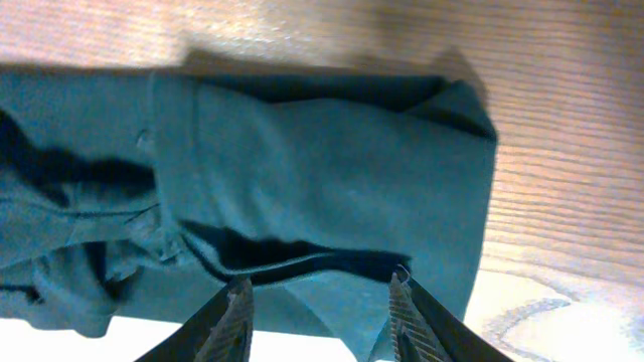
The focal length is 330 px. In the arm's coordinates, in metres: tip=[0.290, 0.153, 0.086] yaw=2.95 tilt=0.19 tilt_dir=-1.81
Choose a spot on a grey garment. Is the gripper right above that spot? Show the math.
Grey garment: pixel (329, 170)
Spot straight below the gripper: (318, 223)
Error right in the image ~ 0.005 m
Error up in the image ~ 0.025 m
Image right, in the arm's axes = (cos(yaw), sin(yaw)) = (cos(2.95), sin(2.95)) = (-0.982, 0.190)
Image up, in the arm's axes = (-sin(yaw), cos(yaw)) = (-0.190, -0.982)
Move = error right * image right + error up * image up = 0.005 * (-0.982, 0.190) + 0.025 * (-0.190, -0.982) = (-0.010, -0.024) m
Target = tip + move = (0.290, 0.153) + (-0.010, -0.024) = (0.280, 0.129) m
Length of the move = sqrt((-0.010)**2 + (-0.024)**2) = 0.026 m
Lined up (within 0.02 m)? 0.026 >= 0.02, so no
